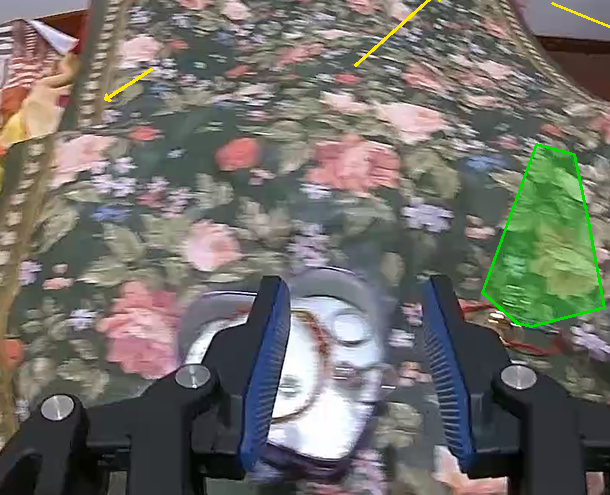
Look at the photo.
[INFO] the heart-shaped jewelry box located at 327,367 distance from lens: 21.4 centimetres
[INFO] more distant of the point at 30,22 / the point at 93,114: The point at 30,22
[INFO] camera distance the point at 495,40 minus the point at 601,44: -108.4 centimetres
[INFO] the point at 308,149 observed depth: 30.6 centimetres
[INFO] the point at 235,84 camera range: 50.8 centimetres
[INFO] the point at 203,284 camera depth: 26.0 centimetres
